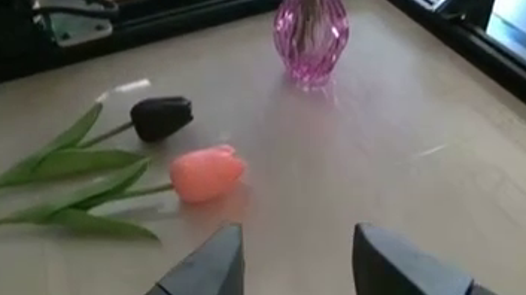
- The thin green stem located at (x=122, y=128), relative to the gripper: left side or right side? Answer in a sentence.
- To reach the thin green stem located at (x=122, y=128), the hand has to go left.
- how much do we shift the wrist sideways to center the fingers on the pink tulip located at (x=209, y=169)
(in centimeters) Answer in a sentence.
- Relative to the jaws, the side-to-side position of the pink tulip located at (x=209, y=169) is 4.5 centimeters to the left.
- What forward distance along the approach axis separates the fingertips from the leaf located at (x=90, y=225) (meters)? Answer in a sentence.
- The leaf located at (x=90, y=225) lies ahead of the gripper tips, along the gripper axis, by 0.174 meters.
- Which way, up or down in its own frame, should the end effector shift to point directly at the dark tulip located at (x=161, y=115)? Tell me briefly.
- Go down.
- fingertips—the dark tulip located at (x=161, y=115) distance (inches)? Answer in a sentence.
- The dark tulip located at (x=161, y=115) lies roughly 10.2 inches from the fingertips.
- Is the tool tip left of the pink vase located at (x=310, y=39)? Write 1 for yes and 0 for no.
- 1
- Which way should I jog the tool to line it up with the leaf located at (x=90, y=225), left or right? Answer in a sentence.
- In the photo, the leaf located at (x=90, y=225) is found to the left of the gripper.
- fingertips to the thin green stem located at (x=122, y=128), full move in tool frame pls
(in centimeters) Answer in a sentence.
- It's 11.5 centimeters to the left, 4.9 centimeters down and 24.8 centimeters forward in the gripper's frame.
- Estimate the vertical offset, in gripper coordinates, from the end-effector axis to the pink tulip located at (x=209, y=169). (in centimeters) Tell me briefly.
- You'd move 5.9 centimeters down.
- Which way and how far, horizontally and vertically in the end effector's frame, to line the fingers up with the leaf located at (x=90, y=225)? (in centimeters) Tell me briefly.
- Move 12.0 centimeters to the left and 9.0 centimeters down.
